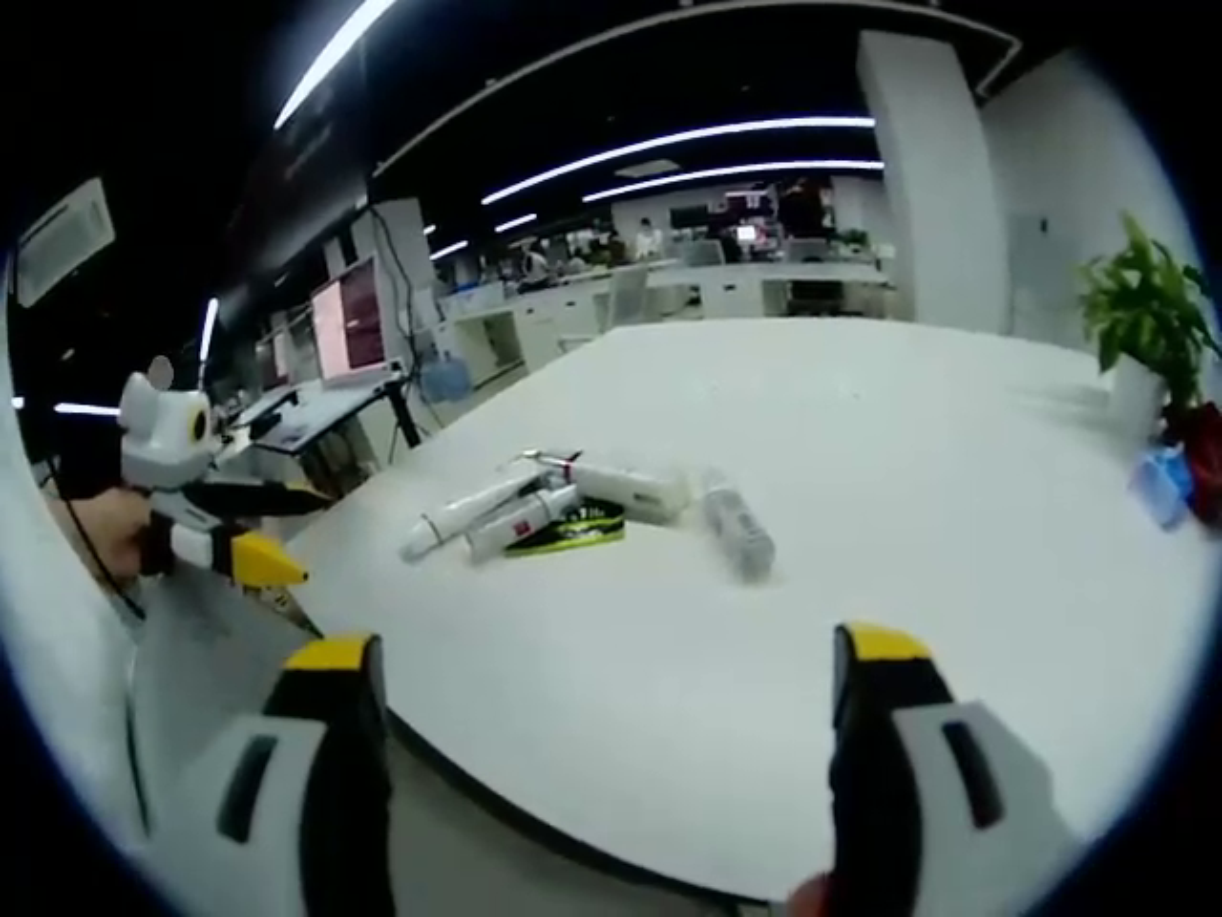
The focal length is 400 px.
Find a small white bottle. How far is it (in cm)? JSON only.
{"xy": [537, 511], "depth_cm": 38.2}
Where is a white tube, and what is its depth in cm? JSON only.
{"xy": [461, 514], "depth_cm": 41.2}
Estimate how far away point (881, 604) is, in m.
0.220
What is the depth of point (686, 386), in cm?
66.3
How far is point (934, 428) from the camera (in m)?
0.380
